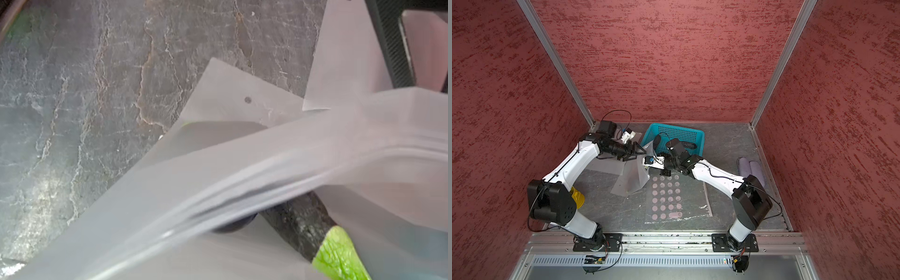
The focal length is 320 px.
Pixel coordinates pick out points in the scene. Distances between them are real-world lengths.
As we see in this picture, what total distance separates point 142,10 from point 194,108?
129 millimetres

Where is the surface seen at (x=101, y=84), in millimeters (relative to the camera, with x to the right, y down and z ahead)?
(-108, -50, 334)

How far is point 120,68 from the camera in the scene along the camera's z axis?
343 mm

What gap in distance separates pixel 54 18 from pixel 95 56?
2.25 inches

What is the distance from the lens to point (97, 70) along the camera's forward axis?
1.113ft

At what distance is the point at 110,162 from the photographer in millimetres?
302

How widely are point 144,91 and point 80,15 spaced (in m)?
0.11

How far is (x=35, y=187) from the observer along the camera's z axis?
0.948ft

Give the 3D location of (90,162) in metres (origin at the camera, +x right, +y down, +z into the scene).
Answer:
(-0.105, 0.017, 0.301)

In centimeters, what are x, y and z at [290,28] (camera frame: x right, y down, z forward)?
(8.6, -13.2, 39.3)

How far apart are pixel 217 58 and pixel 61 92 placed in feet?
0.47

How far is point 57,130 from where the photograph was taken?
311 mm

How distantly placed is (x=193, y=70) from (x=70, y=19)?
127 millimetres

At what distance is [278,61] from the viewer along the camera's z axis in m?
0.37

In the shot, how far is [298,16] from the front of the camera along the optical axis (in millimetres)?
404

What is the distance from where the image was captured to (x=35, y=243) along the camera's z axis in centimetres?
27.3

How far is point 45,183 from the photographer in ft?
0.95
